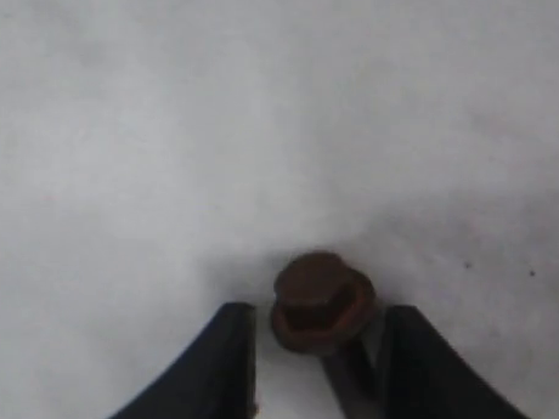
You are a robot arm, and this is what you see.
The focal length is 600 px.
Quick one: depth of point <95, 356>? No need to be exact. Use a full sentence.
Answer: Relative to the camera, point <95, 356> sits at a depth of 0.14 meters.
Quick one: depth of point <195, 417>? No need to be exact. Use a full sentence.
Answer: Relative to the camera, point <195, 417> sits at a depth of 0.08 meters.
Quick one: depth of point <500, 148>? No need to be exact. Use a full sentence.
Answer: Relative to the camera, point <500, 148> sits at a depth of 0.10 meters.
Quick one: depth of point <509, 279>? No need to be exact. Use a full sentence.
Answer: Relative to the camera, point <509, 279> sits at a depth of 0.12 meters.
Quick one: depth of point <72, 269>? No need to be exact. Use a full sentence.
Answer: Relative to the camera, point <72, 269> sits at a depth of 0.13 meters.
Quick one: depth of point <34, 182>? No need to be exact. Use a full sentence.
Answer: Relative to the camera, point <34, 182> sits at a depth of 0.12 meters.
